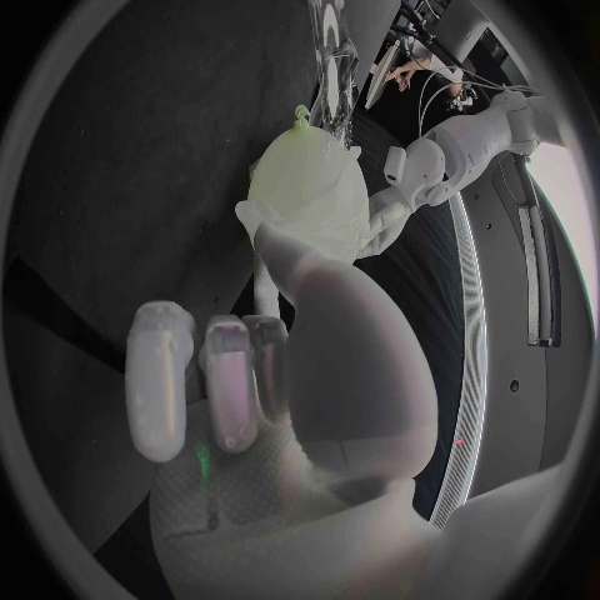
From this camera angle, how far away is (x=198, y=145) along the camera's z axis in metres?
0.097

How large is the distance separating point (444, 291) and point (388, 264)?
2.253 feet

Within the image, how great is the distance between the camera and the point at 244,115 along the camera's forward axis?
119mm

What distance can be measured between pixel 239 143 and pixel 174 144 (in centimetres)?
7.7

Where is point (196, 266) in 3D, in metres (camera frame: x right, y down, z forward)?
(-0.115, -0.031, 0.176)

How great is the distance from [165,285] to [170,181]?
0.082 metres

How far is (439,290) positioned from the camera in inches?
43.15

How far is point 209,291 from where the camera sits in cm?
23.3

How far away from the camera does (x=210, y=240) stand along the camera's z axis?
180mm

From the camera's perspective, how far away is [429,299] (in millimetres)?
1031

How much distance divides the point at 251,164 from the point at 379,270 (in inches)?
38.50

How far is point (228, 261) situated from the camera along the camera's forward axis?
0.249 m

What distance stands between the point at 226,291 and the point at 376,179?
61.58 inches

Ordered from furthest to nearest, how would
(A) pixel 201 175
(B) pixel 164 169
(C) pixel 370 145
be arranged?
(C) pixel 370 145 → (A) pixel 201 175 → (B) pixel 164 169

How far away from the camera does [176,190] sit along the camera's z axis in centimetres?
10.2

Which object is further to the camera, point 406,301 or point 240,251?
point 406,301

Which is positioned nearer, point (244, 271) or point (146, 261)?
point (146, 261)

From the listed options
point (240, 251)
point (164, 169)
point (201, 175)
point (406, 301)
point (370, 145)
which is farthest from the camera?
point (370, 145)

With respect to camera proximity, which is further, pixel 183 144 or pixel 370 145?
pixel 370 145

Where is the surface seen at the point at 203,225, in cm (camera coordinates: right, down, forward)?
(-9.6, -6.2, 15.4)

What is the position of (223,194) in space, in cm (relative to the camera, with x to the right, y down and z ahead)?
(-7.8, -9.1, 15.9)

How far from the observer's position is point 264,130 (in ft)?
0.521

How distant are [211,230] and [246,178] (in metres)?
0.068
